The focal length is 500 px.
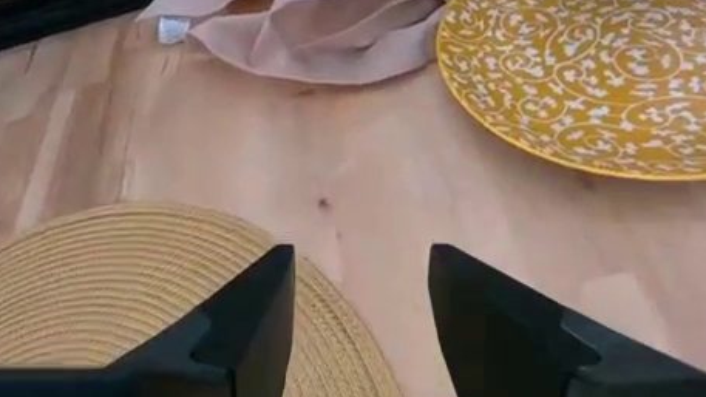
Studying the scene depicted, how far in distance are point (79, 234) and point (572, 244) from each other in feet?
0.95

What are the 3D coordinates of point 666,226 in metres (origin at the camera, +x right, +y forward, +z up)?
(0.148, 0.248, -0.013)

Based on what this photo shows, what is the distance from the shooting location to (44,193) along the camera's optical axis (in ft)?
1.11

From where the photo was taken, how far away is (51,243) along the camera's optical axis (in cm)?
31.1

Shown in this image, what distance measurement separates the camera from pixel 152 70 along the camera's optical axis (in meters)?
0.40

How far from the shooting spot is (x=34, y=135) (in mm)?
380

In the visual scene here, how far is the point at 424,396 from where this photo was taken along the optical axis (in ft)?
0.73

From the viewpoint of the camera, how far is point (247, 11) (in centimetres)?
38.3

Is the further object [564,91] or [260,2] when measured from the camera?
[260,2]

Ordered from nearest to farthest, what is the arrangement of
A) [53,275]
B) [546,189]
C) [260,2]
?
[546,189] < [53,275] < [260,2]

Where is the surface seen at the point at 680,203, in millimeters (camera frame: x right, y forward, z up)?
(158, 254, -2)

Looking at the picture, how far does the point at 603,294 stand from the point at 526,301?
0.590 feet

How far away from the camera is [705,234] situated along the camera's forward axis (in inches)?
9.54

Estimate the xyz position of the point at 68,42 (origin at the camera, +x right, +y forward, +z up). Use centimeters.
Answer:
(-27.5, 45.4, 15.1)

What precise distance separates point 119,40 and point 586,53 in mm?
381

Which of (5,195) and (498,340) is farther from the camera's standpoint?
(5,195)

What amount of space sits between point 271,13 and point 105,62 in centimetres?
18.5

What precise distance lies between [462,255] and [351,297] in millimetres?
162

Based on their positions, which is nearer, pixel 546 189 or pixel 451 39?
pixel 546 189

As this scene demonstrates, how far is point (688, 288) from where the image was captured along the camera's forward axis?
9.06 inches

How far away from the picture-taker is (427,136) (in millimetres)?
305

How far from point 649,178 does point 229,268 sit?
0.705 feet

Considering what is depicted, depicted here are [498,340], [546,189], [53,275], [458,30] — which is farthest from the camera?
[458,30]
